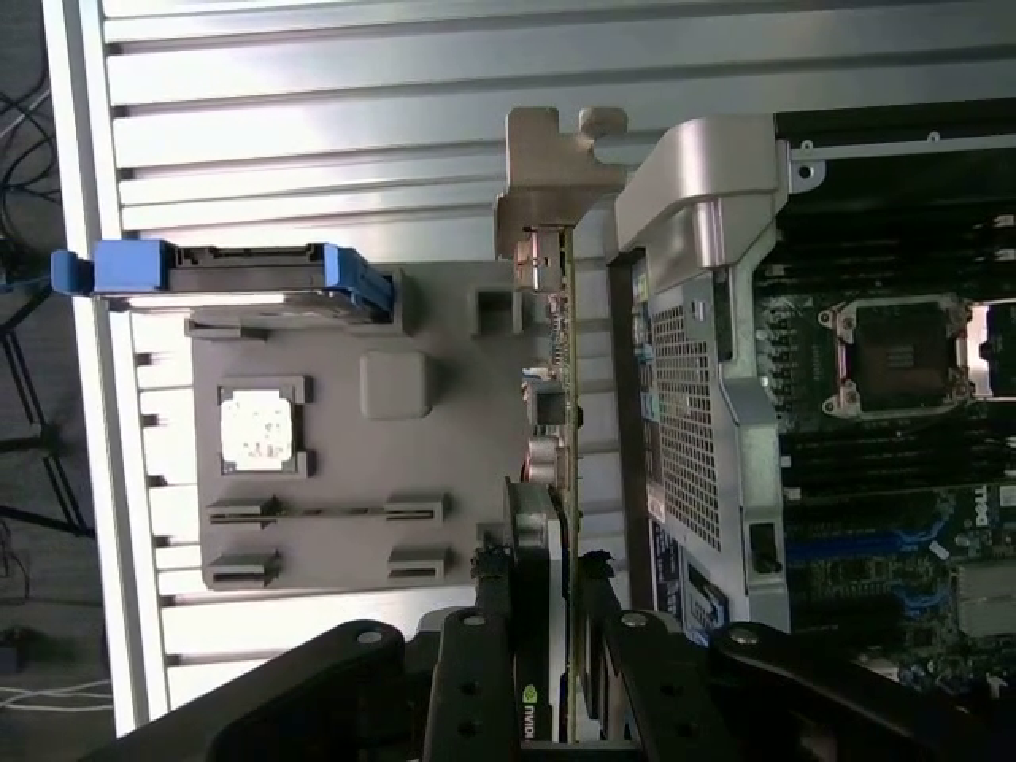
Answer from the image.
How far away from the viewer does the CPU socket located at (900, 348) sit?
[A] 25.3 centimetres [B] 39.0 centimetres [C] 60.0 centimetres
B
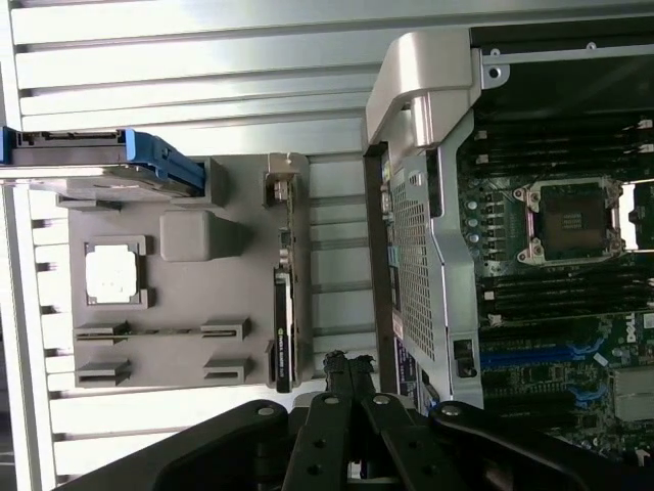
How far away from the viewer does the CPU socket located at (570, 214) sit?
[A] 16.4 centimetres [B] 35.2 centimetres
B
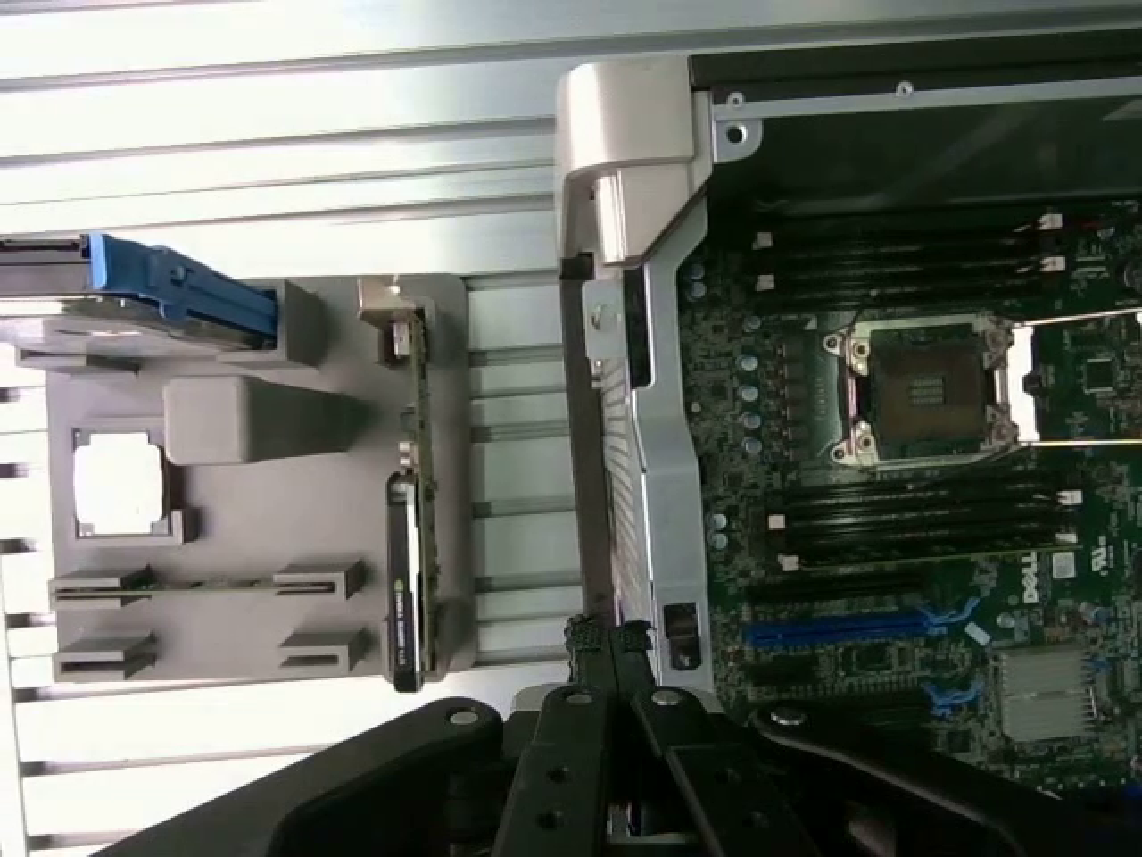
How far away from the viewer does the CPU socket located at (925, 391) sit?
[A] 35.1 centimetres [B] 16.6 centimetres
A
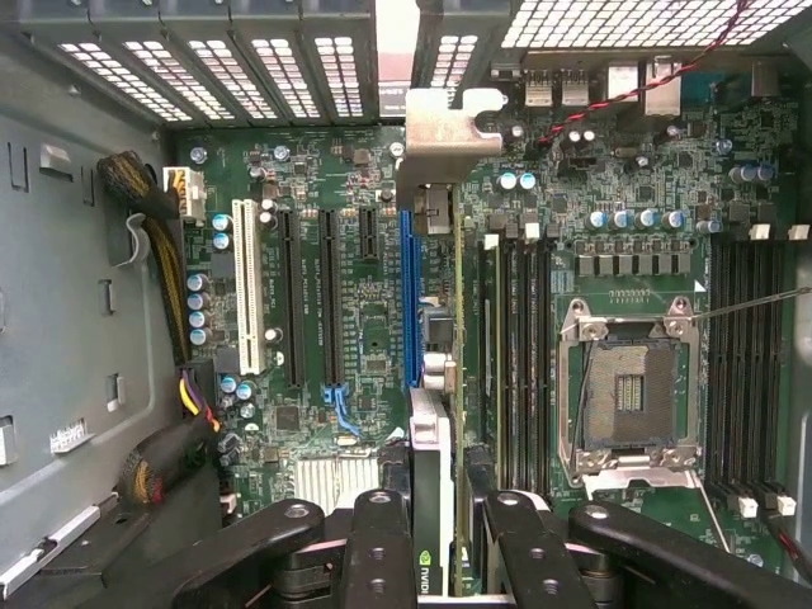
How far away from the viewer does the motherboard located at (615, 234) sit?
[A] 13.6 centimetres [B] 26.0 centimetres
B
